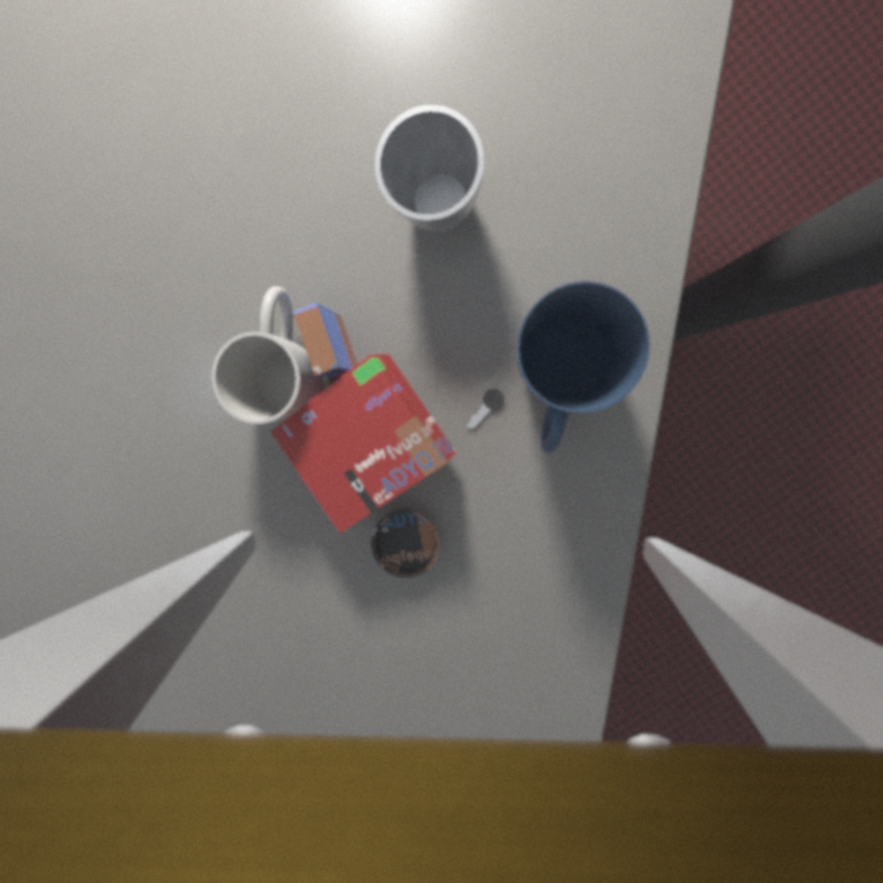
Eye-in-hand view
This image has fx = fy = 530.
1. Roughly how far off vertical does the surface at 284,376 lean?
~90 degrees
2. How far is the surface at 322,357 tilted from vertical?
~90 degrees
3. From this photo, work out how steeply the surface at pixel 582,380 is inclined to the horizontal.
~1 degree
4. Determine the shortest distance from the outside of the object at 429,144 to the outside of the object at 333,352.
~9.1 cm
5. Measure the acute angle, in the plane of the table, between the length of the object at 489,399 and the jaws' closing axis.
~58 degrees
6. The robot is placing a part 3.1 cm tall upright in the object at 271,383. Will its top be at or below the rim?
Yes
